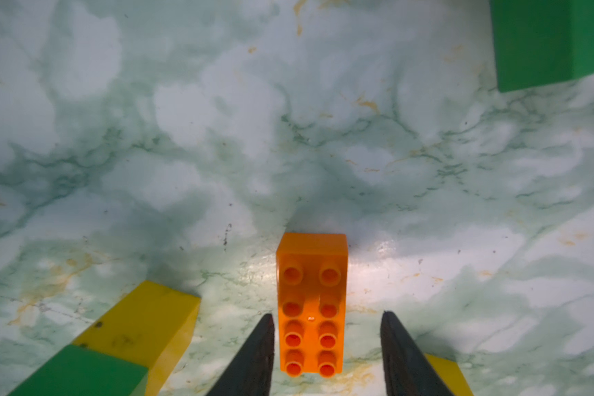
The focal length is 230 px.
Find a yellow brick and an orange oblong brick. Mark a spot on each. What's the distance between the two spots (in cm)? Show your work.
Yellow brick: pixel (143, 333), depth: about 10.2 cm
Orange oblong brick: pixel (312, 256), depth: about 9.7 cm
Difference in the image plane: about 8.3 cm
Depth difference = 10.2 - 9.7 = 0.5 cm
Distance = sqrt(difference in the image plane^2 + depth difference^2) = sqrt(8.3^2 + 0.5^2) = 8.3 cm
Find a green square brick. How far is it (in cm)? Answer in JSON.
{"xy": [83, 377], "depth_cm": 8.3}
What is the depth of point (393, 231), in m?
0.116
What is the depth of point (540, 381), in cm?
14.0
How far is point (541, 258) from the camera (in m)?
0.118
